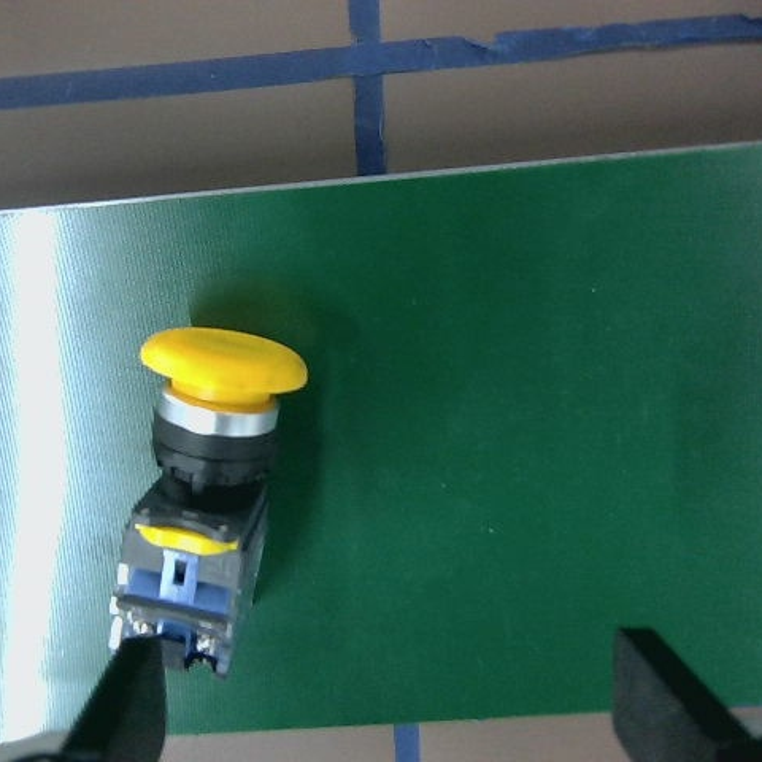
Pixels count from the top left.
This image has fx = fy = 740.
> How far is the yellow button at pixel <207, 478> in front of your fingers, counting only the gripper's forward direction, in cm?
1.3 centimetres
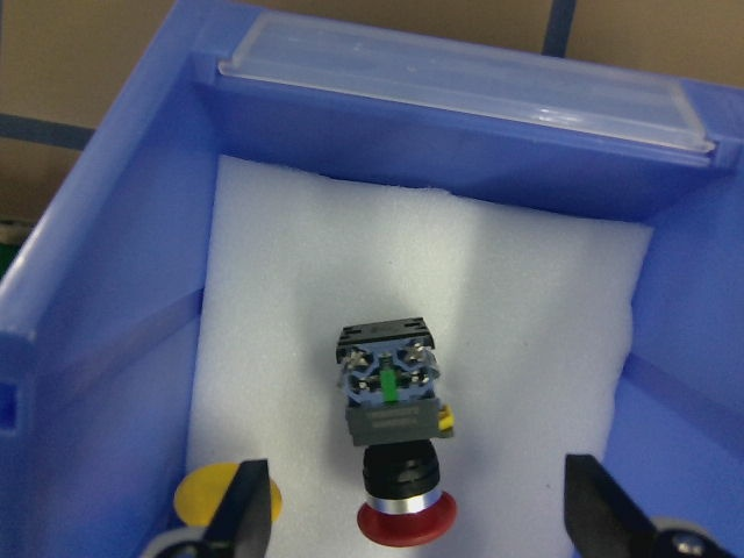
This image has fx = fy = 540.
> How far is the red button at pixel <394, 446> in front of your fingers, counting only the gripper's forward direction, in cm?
3.0 centimetres
